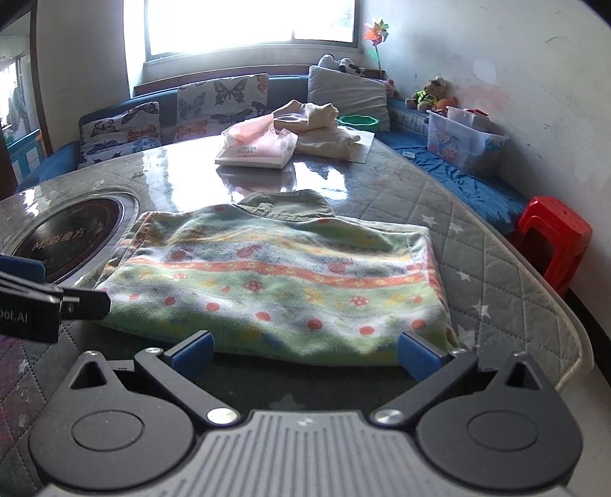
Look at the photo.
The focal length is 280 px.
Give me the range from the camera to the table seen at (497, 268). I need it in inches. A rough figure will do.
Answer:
10
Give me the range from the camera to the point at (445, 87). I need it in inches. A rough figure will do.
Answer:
58
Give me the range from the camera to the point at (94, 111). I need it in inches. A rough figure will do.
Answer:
56
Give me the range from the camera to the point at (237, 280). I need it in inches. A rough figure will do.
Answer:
8
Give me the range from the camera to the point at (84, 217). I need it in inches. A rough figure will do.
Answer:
14
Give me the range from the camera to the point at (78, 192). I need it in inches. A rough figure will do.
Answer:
16
